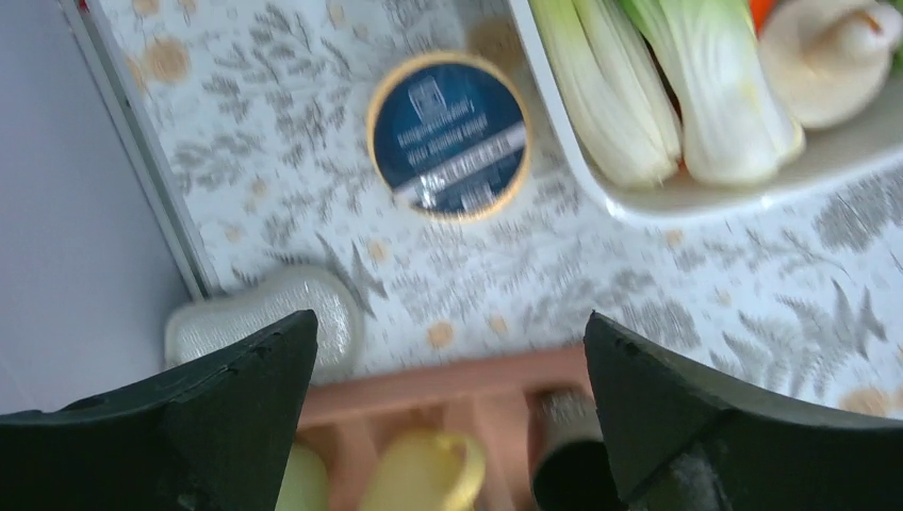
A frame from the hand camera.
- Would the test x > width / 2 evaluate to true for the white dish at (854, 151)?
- Yes
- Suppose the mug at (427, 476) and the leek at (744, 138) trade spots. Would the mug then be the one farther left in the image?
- No
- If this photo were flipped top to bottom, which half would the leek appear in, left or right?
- Right
